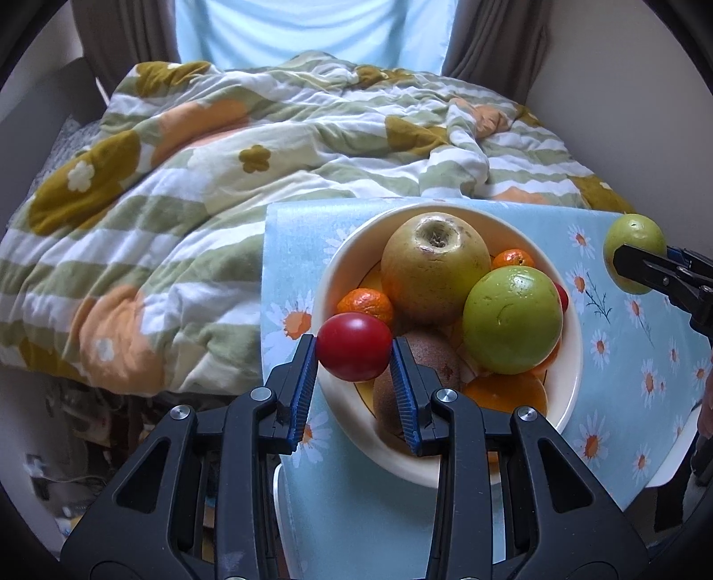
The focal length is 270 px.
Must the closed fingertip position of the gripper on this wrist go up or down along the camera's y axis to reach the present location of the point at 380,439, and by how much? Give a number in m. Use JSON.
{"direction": "down", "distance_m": 0.054}

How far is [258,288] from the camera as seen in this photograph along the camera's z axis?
35.9 centimetres

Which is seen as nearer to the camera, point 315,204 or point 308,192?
point 315,204

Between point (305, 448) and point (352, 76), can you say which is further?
point (352, 76)

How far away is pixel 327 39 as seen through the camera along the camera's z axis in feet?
3.05

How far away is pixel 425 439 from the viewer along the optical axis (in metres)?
0.07

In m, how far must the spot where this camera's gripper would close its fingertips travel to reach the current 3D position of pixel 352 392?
0.04

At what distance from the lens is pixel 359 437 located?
0.12 m

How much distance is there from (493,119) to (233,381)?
3.186ft

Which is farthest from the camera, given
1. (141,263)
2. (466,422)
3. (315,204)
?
(141,263)

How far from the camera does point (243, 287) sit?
0.36 m

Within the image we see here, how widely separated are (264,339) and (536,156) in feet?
3.03

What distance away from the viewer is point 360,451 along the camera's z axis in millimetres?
143

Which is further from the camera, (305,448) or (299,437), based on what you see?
(305,448)

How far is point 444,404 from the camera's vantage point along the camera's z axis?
0.07 m

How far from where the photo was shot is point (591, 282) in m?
0.23

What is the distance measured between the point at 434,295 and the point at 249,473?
0.401 feet

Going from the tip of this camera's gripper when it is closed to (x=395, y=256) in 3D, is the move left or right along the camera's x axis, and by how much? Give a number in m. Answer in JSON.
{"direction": "right", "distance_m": 0.024}

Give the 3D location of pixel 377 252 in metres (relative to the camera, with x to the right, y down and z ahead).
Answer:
(0.016, -0.015, 0.192)

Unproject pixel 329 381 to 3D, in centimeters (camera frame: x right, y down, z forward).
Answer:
(-1.3, 5.5, 13.2)

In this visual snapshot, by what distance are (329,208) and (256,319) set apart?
0.619ft

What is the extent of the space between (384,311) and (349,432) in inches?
2.71

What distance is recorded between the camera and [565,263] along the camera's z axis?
0.23 m

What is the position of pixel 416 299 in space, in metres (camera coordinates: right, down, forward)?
(0.034, 0.014, 0.149)

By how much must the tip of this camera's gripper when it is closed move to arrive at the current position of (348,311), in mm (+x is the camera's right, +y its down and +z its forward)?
(-3, -13, 23)

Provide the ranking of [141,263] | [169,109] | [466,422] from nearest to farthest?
1. [466,422]
2. [141,263]
3. [169,109]

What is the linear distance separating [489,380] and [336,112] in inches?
26.45
